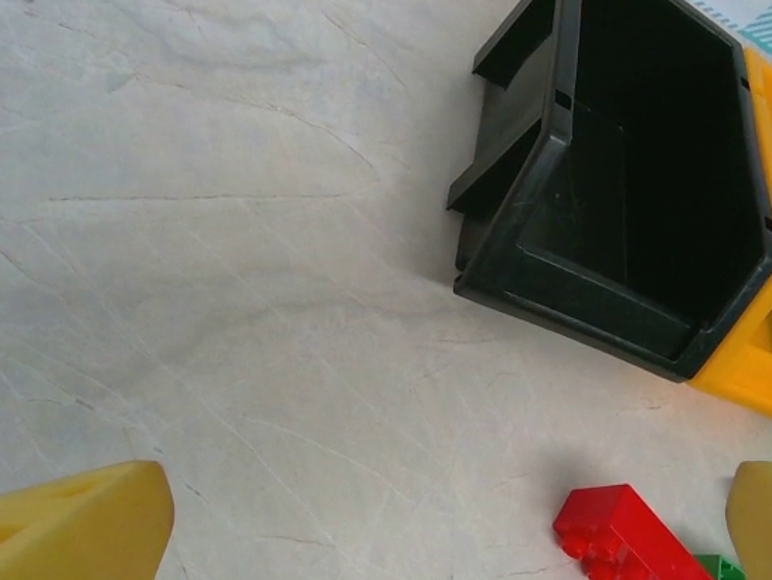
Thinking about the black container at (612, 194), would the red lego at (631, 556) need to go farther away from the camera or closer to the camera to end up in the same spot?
farther
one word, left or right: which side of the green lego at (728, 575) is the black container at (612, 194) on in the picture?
left
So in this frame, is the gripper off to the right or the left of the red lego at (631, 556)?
left
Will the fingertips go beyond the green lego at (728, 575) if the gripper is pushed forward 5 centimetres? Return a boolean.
false
